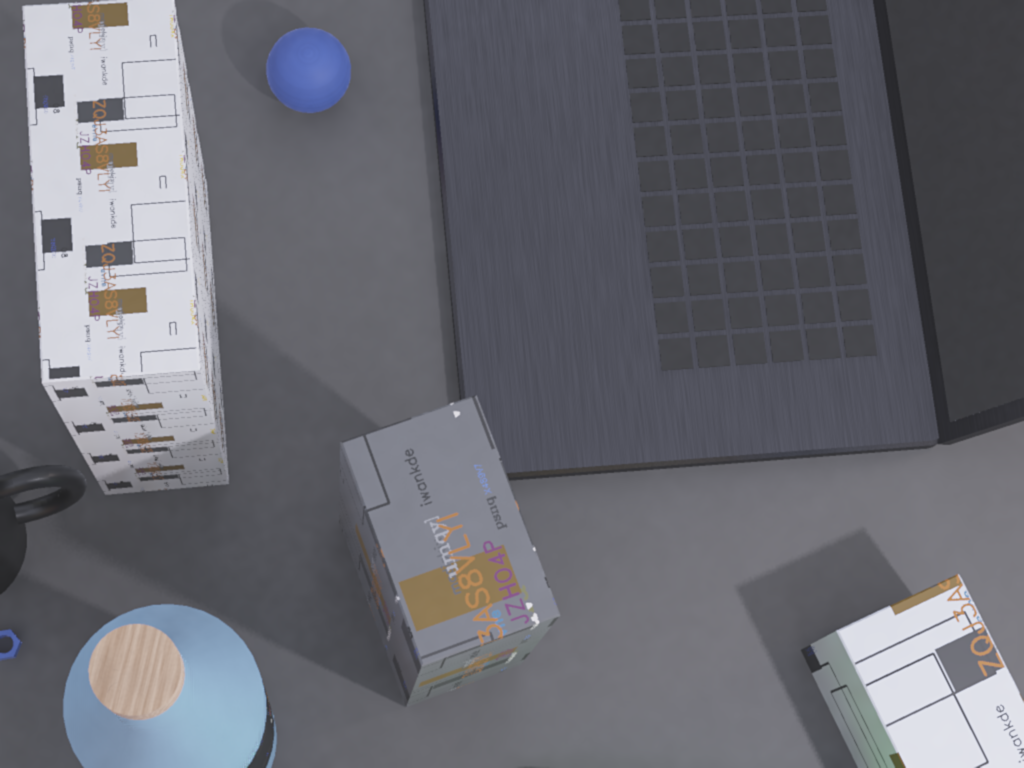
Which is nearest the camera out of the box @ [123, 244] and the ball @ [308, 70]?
the box
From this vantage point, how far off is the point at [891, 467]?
100.5 cm
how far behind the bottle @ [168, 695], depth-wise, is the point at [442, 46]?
37.8 cm
